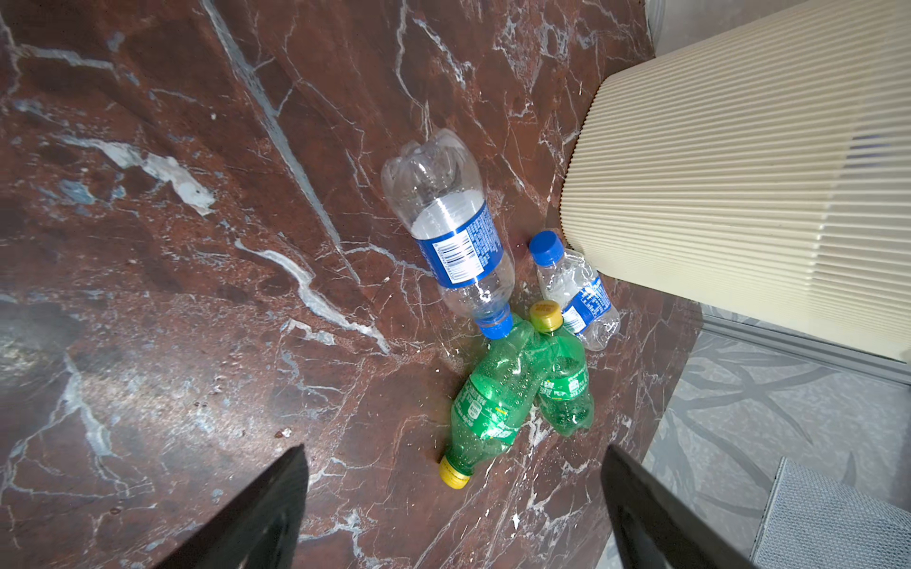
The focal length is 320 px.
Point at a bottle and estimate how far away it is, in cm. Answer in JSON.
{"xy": [432, 180], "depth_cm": 18.8}
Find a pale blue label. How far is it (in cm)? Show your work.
Location: (463, 255)
Endpoints: (431, 269), (497, 232)
Size in the image = √((497 − 431)² + (269 − 232)²) = 76 px
Real size ≈ 5.2 cm
Distance = focal length × real size ÷ size in the image = 320 × 5.2 ÷ 76 = 21.9 cm
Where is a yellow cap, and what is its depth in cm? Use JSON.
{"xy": [545, 315], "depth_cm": 31.2}
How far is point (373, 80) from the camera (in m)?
0.210
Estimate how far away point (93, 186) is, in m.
0.145
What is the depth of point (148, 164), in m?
0.154
